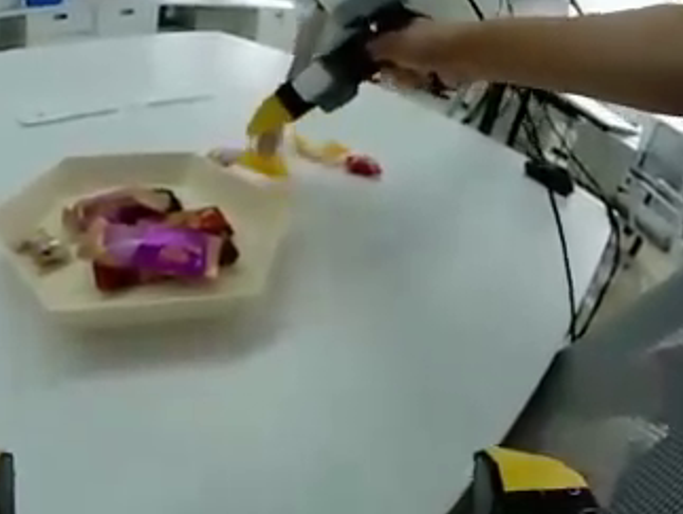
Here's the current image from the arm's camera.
The straight-line distance between the surface at (314,119) and the surface at (371,53) is 29.6 cm.
In the comparison between the surface at (500,375) and the surface at (371,53), the closer to the camera is the surface at (500,375).
As far as I can tell, the surface at (301,333) is 26.7 cm from the camera.
For the surface at (495,111) versus the surface at (254,202), closer to the camera is the surface at (254,202).
The range from the camera to the surface at (314,119) is 61.5 cm.
Taking depth into account, the surface at (301,333) and the surface at (451,72) are 22.9 cm apart.
Relative to the camera, the surface at (451,72) sits at a depth of 32.7 cm.
